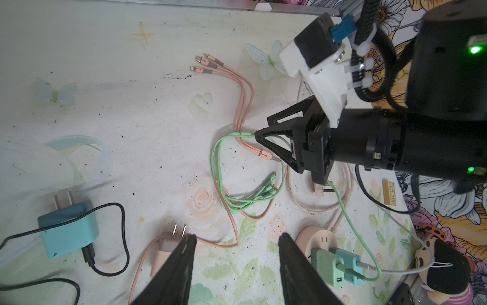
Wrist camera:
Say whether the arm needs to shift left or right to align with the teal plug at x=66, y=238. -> left
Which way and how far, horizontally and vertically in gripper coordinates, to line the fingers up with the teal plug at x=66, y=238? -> 18.5 cm left; 8.0 cm down
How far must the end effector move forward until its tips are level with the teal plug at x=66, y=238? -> about 6.6 cm
